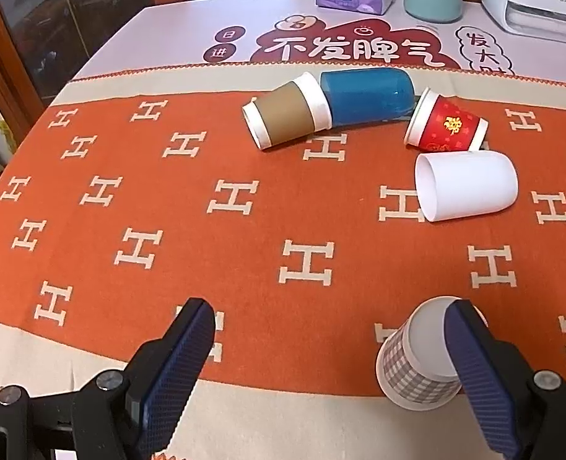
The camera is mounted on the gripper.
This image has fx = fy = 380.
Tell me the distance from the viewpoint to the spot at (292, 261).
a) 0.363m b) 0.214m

a) 0.363m

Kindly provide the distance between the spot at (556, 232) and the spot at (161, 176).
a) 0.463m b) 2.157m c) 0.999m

a) 0.463m

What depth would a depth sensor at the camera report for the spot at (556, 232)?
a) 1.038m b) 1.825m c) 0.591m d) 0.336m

d) 0.336m

